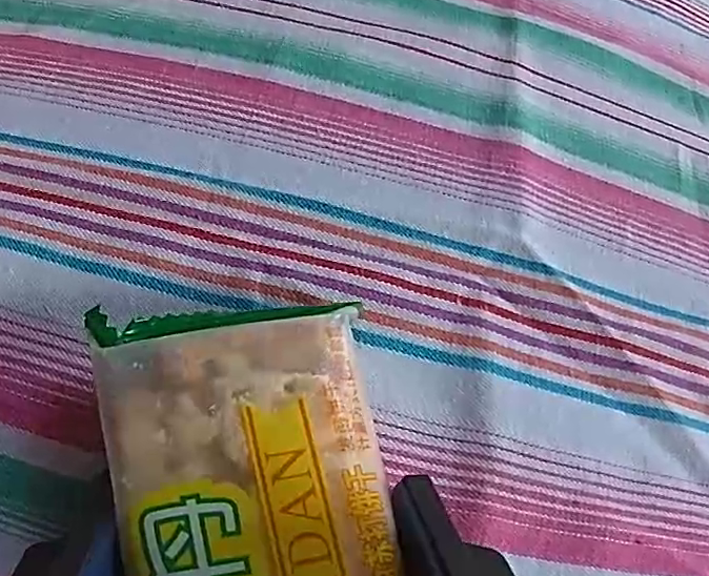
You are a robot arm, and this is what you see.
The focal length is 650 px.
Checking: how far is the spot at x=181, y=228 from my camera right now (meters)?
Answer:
around 0.145 m
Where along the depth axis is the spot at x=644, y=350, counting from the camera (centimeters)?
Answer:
around 15.5 cm
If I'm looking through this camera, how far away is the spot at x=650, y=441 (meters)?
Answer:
around 0.144 m
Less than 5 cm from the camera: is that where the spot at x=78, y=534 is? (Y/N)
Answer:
N
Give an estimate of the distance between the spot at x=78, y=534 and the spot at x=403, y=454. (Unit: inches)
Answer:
around 2.6 in
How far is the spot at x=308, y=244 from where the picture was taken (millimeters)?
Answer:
around 150 mm
